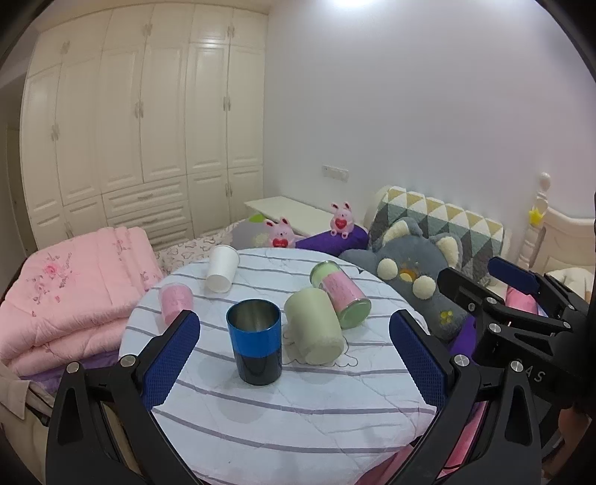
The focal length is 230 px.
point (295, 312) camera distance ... 33.6 centimeters
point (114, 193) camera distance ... 142.2 centimeters
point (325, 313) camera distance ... 32.7 centimeters
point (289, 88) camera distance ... 161.3 centimeters
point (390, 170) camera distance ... 119.5 centimeters
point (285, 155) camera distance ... 190.4 centimeters
